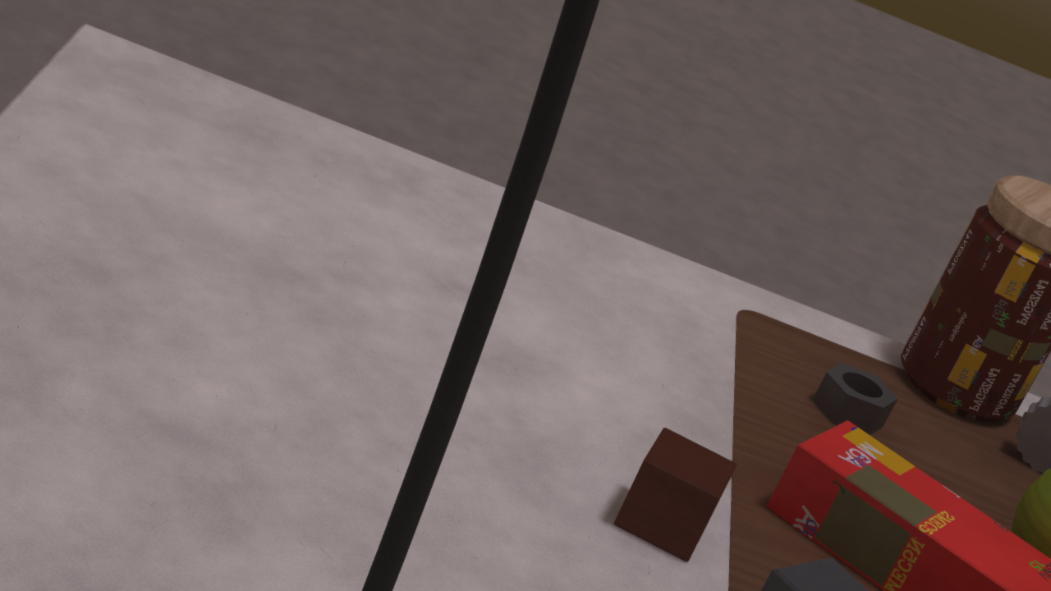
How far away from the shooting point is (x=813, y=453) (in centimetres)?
87.6

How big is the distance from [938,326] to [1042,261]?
6.4 centimetres

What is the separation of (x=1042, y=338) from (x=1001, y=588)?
22.1cm

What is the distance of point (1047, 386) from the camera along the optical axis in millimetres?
3643

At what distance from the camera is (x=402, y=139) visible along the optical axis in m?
3.535

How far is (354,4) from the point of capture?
4.010m

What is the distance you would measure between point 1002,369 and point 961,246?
6.4cm

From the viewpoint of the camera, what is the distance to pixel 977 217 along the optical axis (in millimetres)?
1029

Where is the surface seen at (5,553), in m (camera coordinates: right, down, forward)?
(-0.169, 0.084, 0.682)

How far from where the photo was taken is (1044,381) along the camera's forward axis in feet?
12.003

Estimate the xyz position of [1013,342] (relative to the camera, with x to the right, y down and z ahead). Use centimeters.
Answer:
(23.8, 2.3, 102.3)

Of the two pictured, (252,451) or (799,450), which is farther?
(799,450)

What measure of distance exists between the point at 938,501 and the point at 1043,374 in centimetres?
289.6

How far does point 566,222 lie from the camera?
107.8cm

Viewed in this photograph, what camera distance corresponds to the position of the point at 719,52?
459.2 cm

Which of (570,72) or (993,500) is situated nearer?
(570,72)

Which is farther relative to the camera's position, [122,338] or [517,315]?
[517,315]
